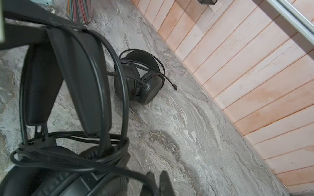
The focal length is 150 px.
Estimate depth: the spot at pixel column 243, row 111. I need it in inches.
26.1 inches
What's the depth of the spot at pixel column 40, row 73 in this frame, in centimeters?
18.7 centimeters
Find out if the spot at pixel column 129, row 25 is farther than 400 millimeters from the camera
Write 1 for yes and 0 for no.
1
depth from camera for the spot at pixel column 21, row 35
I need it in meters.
0.126 meters
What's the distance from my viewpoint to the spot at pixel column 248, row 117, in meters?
0.663 meters
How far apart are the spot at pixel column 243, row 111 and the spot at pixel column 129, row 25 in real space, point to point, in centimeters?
61.6 centimeters
